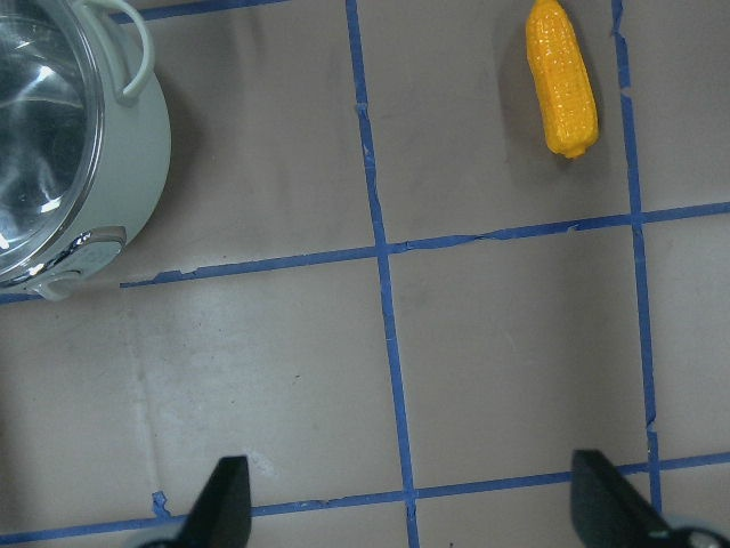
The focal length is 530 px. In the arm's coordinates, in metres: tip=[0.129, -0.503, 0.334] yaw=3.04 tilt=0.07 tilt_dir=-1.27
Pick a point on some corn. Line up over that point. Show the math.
Corn: pixel (566, 99)
Where the gripper would land: (391, 325)
Offset right in the picture ≈ 0.147 m
Offset up in the picture ≈ 0.192 m
Picture right, in the arm's axes = (cos(yaw), sin(yaw)) = (cos(3.04), sin(3.04)) = (-0.995, 0.101)
Picture up, in the arm's axes = (-sin(yaw), cos(yaw)) = (-0.101, -0.995)
Move = offset right × picture right + offset up × picture up = 0.147 × (-0.995, 0.101) + 0.192 × (-0.101, -0.995) = (-0.166, -0.176) m
Goal = tip + move = (0.129, -0.503) + (-0.166, -0.176) = (-0.037, -0.679) m
Distance to move = √((-0.166)² + (-0.176)²) = 0.242 m
Already lined up (within 0.02 m)? 0.242 ≥ 0.02, so no
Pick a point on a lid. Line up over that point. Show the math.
Lid: pixel (49, 80)
Where the gripper would land: (391, 325)
Offset right in the picture ≈ -0.276 m
Offset up in the picture ≈ 0.213 m
Picture right, in the arm's axes = (cos(yaw), sin(yaw)) = (cos(3.04), sin(3.04)) = (-0.995, 0.101)
Picture up, in the arm's axes = (-sin(yaw), cos(yaw)) = (-0.101, -0.995)
Move = offset right × picture right + offset up × picture up = -0.276 × (-0.995, 0.101) + 0.213 × (-0.101, -0.995) = (0.253, -0.240) m
Goal = tip + move = (0.129, -0.503) + (0.253, -0.240) = (0.382, -0.743) m
Distance to move = √(0.253² + (-0.240)²) = 0.349 m
Already lined up (within 0.02 m)? 0.349 ≥ 0.02, so no
